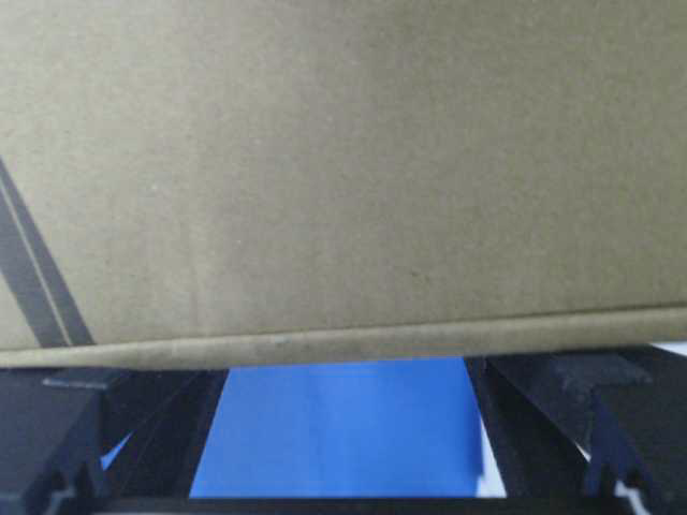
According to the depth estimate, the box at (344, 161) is 9.1cm from the camera.
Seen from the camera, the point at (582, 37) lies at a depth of 8.4cm.
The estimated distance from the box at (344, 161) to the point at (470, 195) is 1.7cm.
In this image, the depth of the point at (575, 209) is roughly 9.2cm.
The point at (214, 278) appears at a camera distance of 9.6cm.
